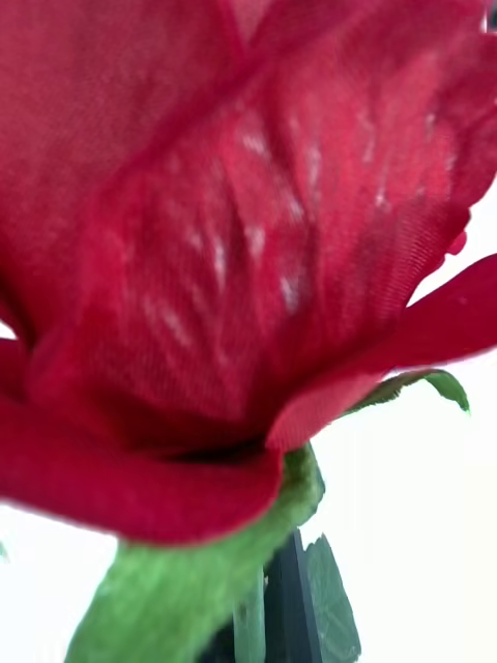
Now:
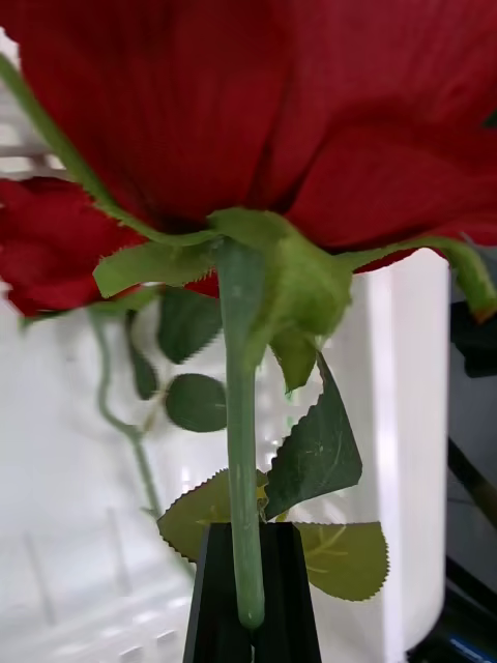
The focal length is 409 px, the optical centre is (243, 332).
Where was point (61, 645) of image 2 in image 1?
out of view
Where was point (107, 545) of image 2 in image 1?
out of view
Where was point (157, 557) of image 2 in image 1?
out of view
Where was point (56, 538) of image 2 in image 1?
out of view
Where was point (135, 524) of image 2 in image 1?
out of view
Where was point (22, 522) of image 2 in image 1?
out of view
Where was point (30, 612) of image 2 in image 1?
out of view
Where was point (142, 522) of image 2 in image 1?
out of view
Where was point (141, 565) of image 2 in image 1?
out of view
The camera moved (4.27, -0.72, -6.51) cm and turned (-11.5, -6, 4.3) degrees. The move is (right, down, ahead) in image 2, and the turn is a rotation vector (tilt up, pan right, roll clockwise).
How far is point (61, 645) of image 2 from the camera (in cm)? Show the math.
In image 1: out of view, so can't triangulate
Depth ≈ 27.6 cm
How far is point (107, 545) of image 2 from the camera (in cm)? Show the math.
In image 1: out of view, so can't triangulate
Depth ≈ 27.4 cm
